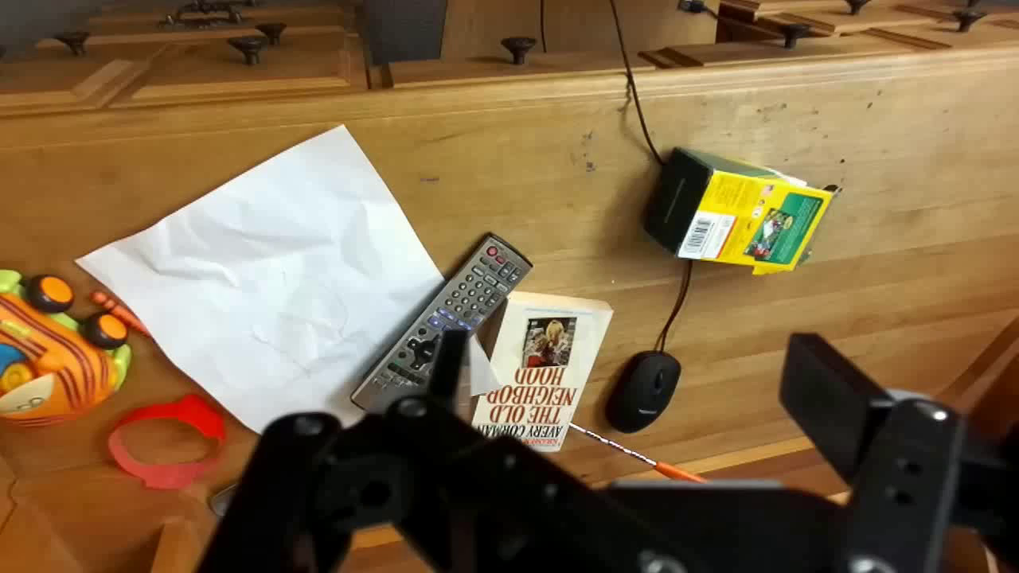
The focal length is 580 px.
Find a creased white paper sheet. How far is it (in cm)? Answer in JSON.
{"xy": [274, 283], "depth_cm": 45.3}
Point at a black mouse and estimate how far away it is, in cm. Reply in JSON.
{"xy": [646, 387], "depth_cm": 59.7}
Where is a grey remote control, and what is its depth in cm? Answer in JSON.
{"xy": [497, 267], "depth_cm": 48.4}
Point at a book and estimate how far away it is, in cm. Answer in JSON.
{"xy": [553, 327], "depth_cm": 53.1}
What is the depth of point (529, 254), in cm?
50.4
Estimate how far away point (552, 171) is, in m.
0.467
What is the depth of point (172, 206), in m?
0.408
